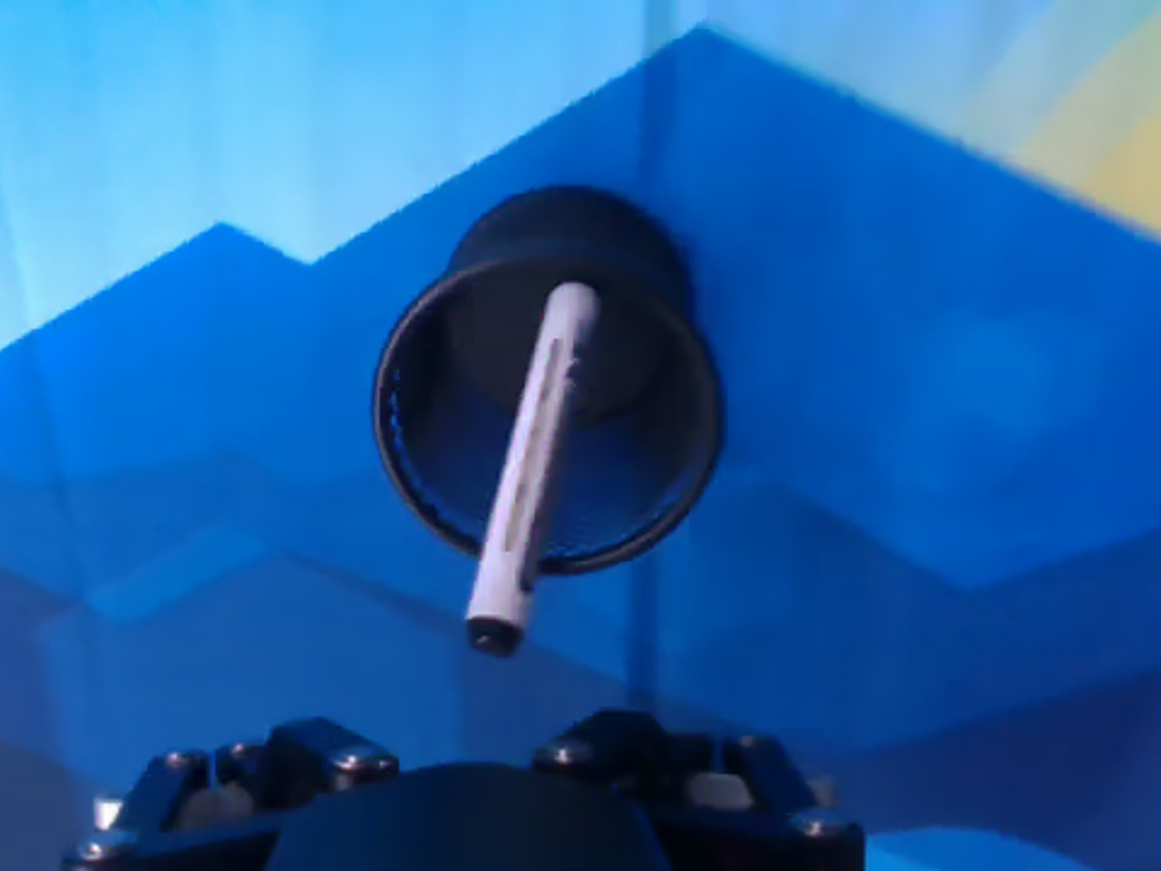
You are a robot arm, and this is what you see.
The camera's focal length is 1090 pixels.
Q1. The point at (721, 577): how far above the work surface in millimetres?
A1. Approximately 0 millimeters.

